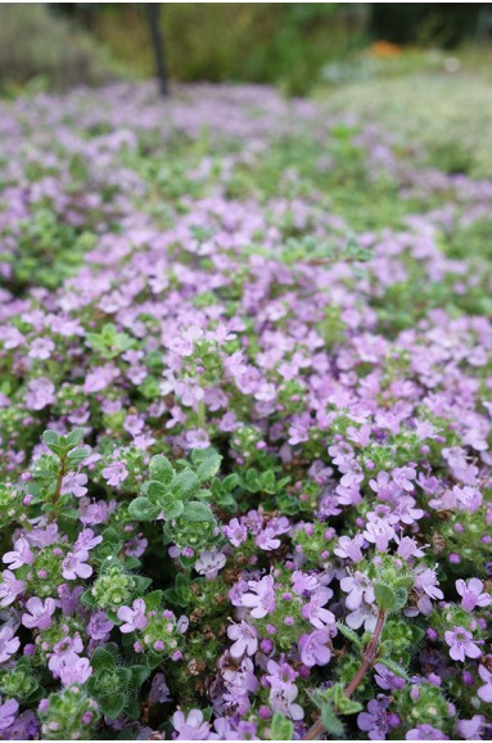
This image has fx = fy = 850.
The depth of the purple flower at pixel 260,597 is 6 inches.
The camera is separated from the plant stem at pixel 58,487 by 6 inches.
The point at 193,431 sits 7 inches from the camera.
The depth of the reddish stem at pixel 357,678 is 5 inches.
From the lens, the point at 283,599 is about 6 inches away.
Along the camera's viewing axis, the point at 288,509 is 7 inches out.
